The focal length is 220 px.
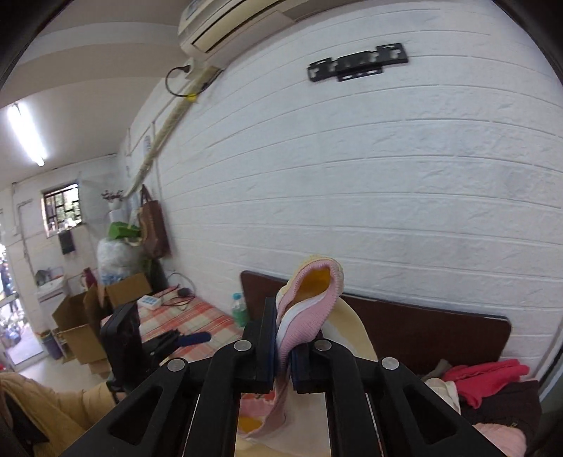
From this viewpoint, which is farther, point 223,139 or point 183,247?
point 183,247

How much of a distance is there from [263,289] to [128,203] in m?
1.877

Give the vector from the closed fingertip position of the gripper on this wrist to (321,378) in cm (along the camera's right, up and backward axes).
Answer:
(1.3, -1.1, 6.3)

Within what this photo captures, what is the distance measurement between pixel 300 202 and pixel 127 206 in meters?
2.040

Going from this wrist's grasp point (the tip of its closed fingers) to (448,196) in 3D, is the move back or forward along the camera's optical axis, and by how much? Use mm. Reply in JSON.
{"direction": "forward", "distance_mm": 215}

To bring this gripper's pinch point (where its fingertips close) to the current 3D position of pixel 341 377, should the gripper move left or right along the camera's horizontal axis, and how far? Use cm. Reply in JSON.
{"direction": "right", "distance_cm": 1.8}

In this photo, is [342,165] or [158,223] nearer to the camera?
[342,165]

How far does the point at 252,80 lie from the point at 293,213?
46.4 cm

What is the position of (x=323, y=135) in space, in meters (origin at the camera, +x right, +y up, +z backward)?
(0.103, 0.272, -0.481)

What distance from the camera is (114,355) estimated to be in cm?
19.0

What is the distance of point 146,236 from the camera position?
1.184 m

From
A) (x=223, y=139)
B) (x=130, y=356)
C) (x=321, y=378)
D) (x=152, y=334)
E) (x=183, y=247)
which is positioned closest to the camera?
(x=321, y=378)

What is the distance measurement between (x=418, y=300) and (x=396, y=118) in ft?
1.396

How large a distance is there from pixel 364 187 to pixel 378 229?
10.2 centimetres

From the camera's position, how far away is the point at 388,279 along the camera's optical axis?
1.599 ft

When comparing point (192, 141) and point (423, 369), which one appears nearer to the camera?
point (423, 369)

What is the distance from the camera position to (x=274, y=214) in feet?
2.142

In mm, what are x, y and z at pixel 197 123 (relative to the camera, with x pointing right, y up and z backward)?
(-359, 518, -767)

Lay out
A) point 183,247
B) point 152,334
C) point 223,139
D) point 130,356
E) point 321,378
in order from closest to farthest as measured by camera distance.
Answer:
point 321,378 < point 130,356 < point 223,139 < point 152,334 < point 183,247

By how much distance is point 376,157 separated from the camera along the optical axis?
42.5cm

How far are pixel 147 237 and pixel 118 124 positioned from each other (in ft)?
3.806

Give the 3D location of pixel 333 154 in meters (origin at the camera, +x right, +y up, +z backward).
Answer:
(0.124, 0.221, -0.485)

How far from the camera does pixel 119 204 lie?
1.725 metres

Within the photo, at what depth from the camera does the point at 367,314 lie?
1.741 ft

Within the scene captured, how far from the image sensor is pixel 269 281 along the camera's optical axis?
2.365 ft

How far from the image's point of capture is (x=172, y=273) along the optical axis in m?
1.337

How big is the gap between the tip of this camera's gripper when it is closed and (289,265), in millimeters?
545
